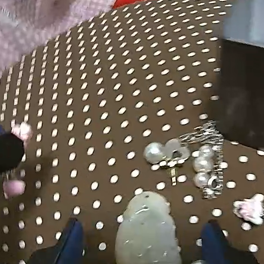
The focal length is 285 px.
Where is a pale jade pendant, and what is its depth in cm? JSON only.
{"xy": [148, 243], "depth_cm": 11.7}
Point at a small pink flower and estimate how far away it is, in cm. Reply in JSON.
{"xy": [253, 208], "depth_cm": 12.6}
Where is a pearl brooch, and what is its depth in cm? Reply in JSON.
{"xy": [203, 164], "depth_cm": 14.5}
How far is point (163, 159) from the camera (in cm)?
15.7
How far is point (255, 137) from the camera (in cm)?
14.3
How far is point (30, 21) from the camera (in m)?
0.758
